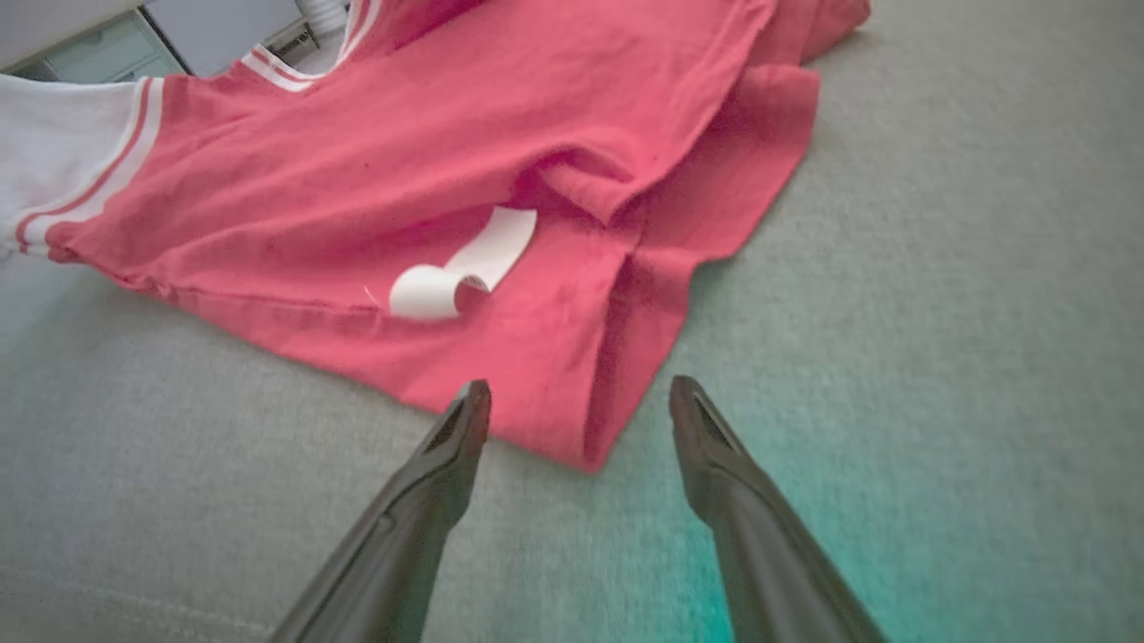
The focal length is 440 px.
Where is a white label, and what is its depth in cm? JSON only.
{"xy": [465, 267], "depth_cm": 15.3}
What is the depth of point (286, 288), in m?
0.17
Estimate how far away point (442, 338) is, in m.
0.14
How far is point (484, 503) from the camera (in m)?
0.12
